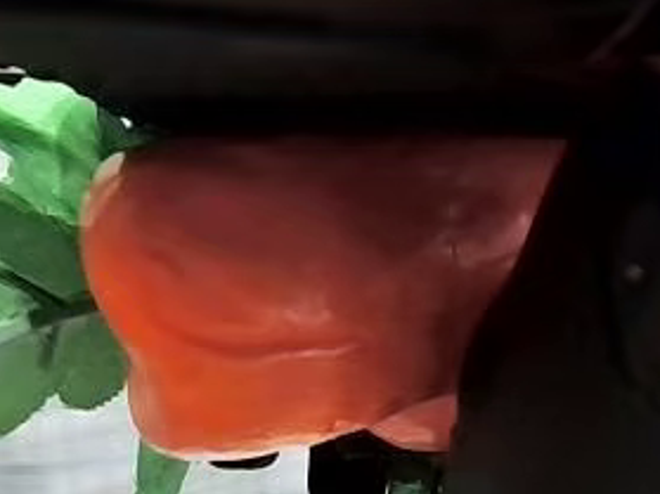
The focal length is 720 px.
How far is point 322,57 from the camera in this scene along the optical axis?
0.06 metres

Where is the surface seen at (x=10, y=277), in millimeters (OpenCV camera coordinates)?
(-42, 5, 101)

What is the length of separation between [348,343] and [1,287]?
5.2 centimetres

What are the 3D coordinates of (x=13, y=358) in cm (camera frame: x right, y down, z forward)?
(-4.2, 1.5, 10.1)

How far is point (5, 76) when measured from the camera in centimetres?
11.8

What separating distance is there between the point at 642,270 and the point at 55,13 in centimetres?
5.0

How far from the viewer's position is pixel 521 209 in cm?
7.4

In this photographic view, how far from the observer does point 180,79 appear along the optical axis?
0.225 ft

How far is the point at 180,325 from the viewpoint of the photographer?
0.247ft

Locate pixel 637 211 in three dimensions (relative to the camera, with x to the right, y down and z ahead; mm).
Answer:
(24, -3, 54)

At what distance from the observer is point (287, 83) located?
2.70 inches

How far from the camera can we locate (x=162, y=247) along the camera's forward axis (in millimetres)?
73

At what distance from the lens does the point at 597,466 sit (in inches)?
2.38

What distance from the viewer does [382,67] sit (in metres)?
0.07
